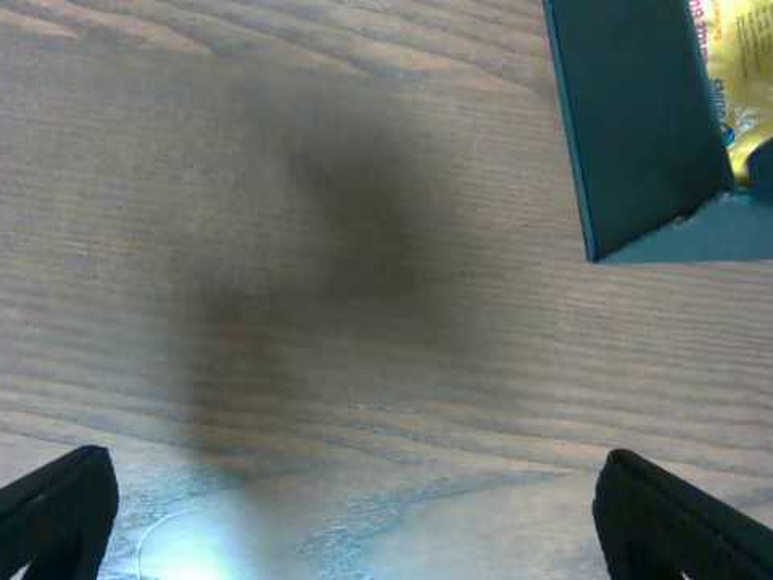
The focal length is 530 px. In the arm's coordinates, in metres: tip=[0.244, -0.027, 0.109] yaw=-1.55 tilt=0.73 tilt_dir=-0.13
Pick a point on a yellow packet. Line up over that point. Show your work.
Yellow packet: pixel (751, 31)
Spot straight below the gripper: (308, 451)
Gap right in the picture: about 0.155 m
Gap up in the picture: about 0.155 m
Picture right, in the arm's axes = (cos(yaw), sin(yaw)) = (cos(-1.55), sin(-1.55)) = (0.021, -1.000)
Picture up, in the arm's axes = (-sin(yaw), cos(yaw)) = (1.000, 0.021)
Move = gap right * picture right + gap up * picture up = 0.155 * (0.021, -1.000) + 0.155 * (1.000, 0.021) = (0.158, -0.152) m
Goal = tip + move = (0.244, -0.027) + (0.158, -0.152) = (0.402, -0.179) m
Length of the move = sqrt(0.158^2 + (-0.152)^2) = 0.219 m
Lined up already (within 0.02 m)? 0.219 >= 0.02, so no
